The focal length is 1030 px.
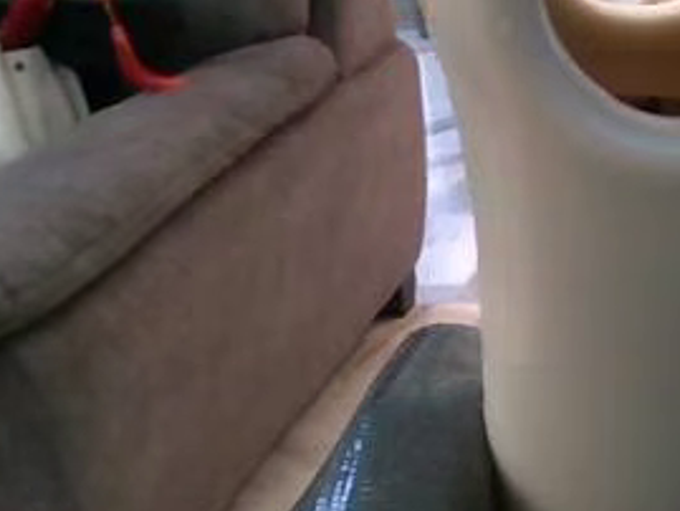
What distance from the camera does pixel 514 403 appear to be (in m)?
0.066

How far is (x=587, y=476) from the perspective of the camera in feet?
0.214

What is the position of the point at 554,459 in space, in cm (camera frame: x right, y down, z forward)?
(1.4, 1.3, 6.6)

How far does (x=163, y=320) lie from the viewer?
3.521ft

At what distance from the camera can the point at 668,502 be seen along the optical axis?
0.065 metres

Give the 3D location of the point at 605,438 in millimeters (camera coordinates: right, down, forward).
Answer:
(17, 12, 63)

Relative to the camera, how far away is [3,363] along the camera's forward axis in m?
0.951

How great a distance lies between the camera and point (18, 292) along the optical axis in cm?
93.3

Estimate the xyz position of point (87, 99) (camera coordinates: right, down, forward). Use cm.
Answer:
(-30.3, -19.0, 135.0)

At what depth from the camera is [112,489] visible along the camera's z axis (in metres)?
1.043

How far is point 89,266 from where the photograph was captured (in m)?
0.979

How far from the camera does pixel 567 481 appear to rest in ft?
0.218
